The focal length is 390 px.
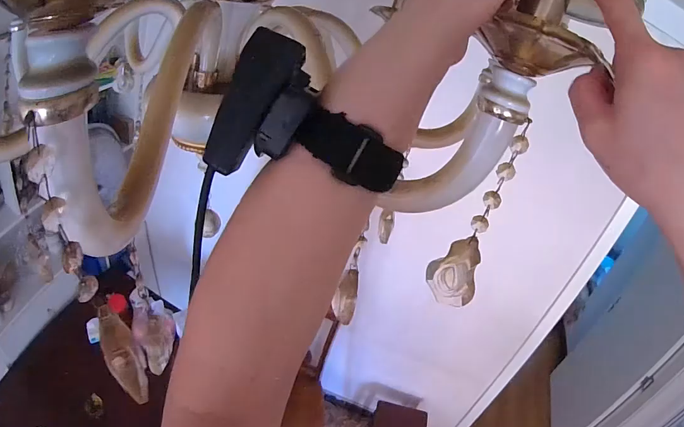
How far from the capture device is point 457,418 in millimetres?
2142

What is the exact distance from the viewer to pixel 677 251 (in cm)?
13.5

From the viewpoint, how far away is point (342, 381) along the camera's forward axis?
2.267m

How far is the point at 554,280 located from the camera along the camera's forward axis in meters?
1.315

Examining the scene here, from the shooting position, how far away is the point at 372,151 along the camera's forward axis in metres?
0.186

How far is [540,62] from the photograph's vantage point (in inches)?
8.37

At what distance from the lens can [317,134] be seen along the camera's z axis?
181mm

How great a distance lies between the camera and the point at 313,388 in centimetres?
206.4
